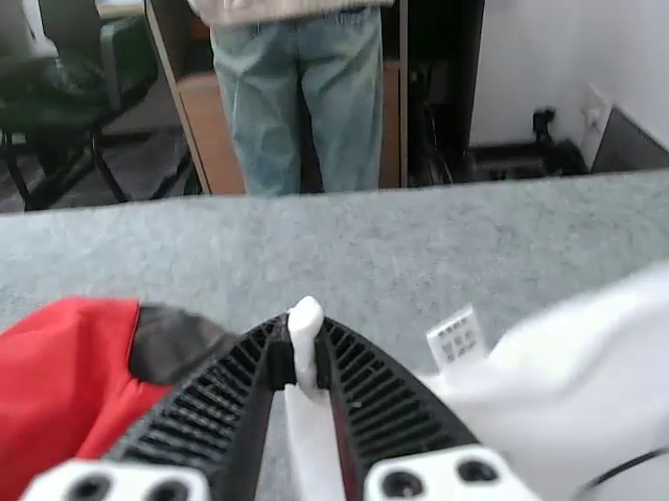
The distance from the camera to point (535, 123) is one hundred fifty-six centimetres.
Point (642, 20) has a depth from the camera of one hundred eight centimetres.
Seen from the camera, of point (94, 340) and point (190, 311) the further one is point (190, 311).
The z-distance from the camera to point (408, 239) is forty-two centimetres.
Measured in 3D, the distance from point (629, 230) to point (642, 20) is ninety-seven centimetres.
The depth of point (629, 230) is forty centimetres.
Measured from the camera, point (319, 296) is thirty-eight centimetres away.
